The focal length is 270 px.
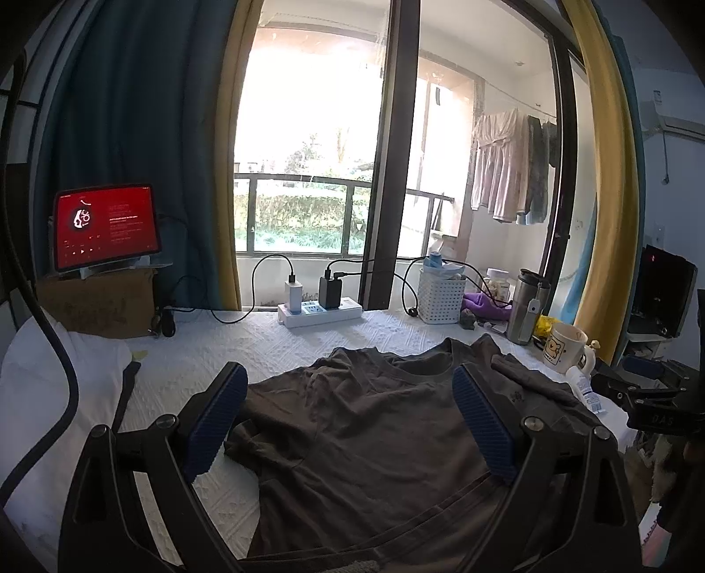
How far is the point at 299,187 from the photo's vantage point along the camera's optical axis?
1974 millimetres

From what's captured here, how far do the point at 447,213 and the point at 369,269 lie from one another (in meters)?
2.03

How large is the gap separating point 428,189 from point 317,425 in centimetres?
240.9

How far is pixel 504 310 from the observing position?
25.04 inches

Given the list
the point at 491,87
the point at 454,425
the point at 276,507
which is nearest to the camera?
the point at 276,507

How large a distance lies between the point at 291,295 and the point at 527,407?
504 mm

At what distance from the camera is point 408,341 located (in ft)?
1.81

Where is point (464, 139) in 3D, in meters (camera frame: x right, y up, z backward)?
(1.070, 1.398, -2.066)

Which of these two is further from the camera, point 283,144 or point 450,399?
point 283,144

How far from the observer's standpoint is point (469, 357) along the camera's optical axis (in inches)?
19.19

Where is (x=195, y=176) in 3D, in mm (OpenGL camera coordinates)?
(-293, 216, -422)

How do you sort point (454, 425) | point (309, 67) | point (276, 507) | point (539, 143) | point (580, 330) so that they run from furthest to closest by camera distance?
1. point (309, 67)
2. point (539, 143)
3. point (580, 330)
4. point (454, 425)
5. point (276, 507)

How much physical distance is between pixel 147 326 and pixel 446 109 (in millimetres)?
2662

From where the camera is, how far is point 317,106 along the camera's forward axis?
68.70 inches

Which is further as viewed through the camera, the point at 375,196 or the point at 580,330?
the point at 375,196

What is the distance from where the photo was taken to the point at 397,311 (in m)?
0.70

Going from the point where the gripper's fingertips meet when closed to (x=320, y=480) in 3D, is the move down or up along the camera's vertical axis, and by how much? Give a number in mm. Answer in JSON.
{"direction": "down", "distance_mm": 160}

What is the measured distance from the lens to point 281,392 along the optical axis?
34.9 cm

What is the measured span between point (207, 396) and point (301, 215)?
82.74 inches

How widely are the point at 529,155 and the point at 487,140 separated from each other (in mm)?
337

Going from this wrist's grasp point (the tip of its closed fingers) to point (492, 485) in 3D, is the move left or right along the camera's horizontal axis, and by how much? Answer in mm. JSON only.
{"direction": "right", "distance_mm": 162}

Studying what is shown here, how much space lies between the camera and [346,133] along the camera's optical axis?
1895mm

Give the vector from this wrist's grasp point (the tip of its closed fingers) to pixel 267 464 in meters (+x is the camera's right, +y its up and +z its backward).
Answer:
(-0.083, -0.142, -0.094)

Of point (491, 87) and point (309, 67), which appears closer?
point (309, 67)

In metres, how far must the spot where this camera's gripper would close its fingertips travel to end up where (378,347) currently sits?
0.40

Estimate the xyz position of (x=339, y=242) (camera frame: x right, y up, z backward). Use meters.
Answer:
(-0.082, 0.395, -2.208)

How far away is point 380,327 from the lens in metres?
0.61
